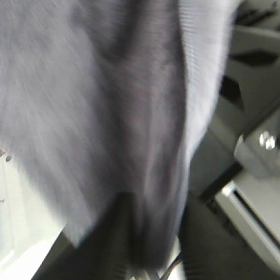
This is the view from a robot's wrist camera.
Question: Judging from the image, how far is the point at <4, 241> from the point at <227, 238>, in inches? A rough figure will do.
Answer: roughly 30 in

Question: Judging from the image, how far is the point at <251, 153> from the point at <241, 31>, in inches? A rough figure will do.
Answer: roughly 6 in

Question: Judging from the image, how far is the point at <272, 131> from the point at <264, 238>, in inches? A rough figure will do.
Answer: roughly 7 in

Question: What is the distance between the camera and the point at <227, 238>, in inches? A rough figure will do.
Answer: The point at <227, 238> sits about 3 in away.

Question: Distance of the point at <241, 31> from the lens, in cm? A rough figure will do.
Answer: Roughly 30 cm.

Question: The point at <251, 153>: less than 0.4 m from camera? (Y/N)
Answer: Y

